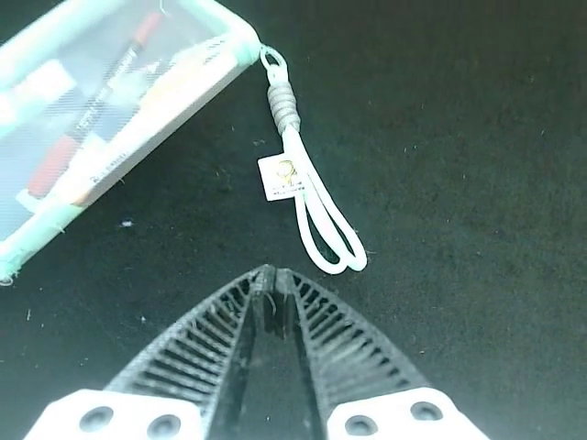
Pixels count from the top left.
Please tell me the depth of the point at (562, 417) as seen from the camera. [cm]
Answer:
I'd say 22.1 centimeters.
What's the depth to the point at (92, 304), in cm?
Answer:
Approximately 26.1 centimeters.
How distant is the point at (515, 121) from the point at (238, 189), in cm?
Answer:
About 18.7 centimeters.
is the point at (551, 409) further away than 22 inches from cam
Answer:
No.
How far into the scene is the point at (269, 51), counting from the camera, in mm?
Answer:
Depth: 300 millimeters.
